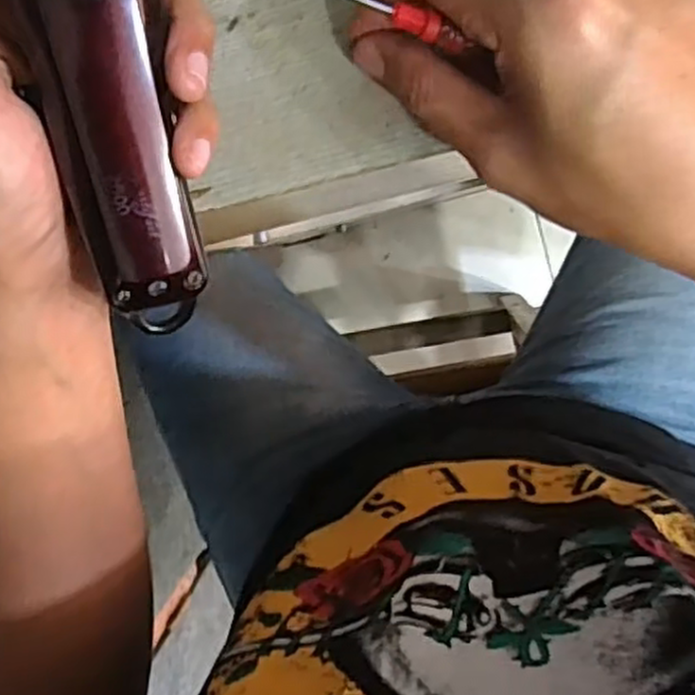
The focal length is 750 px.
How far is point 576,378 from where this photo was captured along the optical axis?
603 mm

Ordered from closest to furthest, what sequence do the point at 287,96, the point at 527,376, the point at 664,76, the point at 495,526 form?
the point at 664,76
the point at 287,96
the point at 495,526
the point at 527,376

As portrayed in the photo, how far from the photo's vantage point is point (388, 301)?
119.2 cm

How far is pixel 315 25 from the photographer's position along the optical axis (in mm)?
267

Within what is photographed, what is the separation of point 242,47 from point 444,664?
0.238 meters

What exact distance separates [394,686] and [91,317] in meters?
0.170

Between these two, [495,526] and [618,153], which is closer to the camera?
[618,153]

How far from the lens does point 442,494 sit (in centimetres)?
40.3

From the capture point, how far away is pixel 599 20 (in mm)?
196

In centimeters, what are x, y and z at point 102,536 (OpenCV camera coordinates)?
(-10.7, 8.0, 33.4)

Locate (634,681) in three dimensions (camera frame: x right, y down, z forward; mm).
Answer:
(92, 106, 264)

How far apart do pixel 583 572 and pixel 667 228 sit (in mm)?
166

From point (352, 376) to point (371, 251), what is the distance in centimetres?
55.1

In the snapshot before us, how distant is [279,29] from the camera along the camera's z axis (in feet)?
0.884

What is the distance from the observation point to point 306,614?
0.329 m

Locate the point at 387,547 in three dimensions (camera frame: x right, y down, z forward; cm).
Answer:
(1.7, 8.9, 36.0)

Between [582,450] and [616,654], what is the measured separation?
20.8 centimetres

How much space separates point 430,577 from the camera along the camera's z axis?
0.329 meters

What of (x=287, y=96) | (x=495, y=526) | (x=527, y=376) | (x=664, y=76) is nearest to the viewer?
(x=664, y=76)

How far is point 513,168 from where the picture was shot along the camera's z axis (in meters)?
0.233

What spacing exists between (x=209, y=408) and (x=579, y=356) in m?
0.298

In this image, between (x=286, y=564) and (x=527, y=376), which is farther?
(x=527, y=376)

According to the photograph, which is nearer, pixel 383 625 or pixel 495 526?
pixel 383 625
